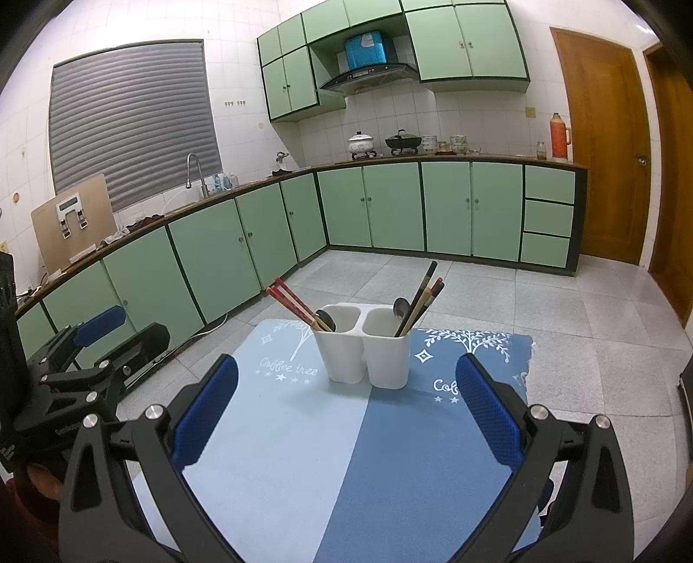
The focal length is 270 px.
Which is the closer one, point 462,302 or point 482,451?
point 482,451

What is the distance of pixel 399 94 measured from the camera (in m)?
1.911

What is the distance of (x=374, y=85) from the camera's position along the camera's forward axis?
190.7 cm

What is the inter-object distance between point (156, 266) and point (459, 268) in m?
1.972

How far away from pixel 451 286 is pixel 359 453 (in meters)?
1.463

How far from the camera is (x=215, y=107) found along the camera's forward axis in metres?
1.733

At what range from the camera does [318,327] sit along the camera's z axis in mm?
393

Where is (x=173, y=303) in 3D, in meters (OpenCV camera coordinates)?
(-1.029, 0.120, 1.316)

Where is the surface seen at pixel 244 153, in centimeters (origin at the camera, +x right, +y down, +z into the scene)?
(-95.9, -120.2, 210.8)

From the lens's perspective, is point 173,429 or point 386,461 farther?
point 386,461

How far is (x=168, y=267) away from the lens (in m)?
1.264

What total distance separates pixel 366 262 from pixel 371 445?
6.057 ft

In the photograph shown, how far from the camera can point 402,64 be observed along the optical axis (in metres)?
1.394

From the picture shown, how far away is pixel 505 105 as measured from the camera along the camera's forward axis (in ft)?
4.897

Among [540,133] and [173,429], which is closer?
[173,429]

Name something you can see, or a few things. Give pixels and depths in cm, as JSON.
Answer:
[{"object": "dark spoon bowl", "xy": [325, 319], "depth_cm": 43.0}]

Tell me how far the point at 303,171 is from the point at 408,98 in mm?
1152

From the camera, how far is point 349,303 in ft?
1.461
